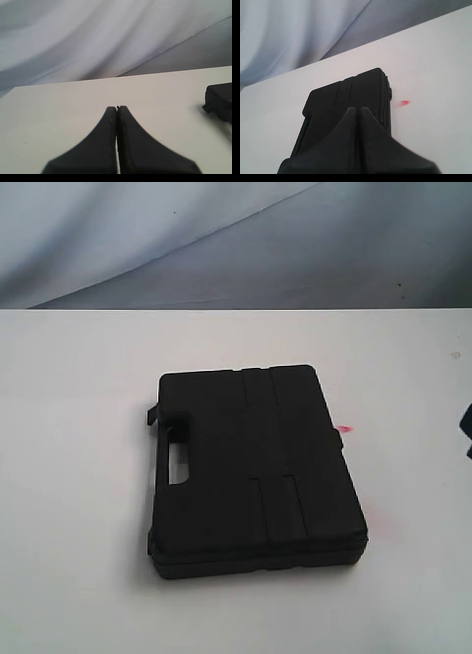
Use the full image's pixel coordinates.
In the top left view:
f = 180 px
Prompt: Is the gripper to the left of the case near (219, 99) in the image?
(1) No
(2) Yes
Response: (2)

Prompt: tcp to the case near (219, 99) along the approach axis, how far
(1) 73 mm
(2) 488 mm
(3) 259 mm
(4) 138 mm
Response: (3)

